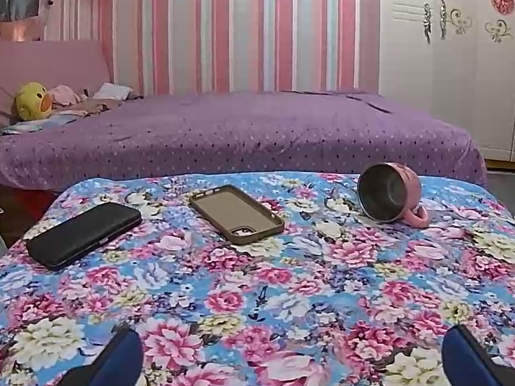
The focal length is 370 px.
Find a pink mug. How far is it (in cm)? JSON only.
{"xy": [389, 188], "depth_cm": 46.7}
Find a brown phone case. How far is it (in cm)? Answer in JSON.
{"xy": [237, 218], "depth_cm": 47.7}
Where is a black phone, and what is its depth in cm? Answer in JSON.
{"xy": [57, 247], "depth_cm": 36.9}
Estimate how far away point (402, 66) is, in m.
2.325
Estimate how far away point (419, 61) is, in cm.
231.0
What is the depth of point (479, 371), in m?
0.086
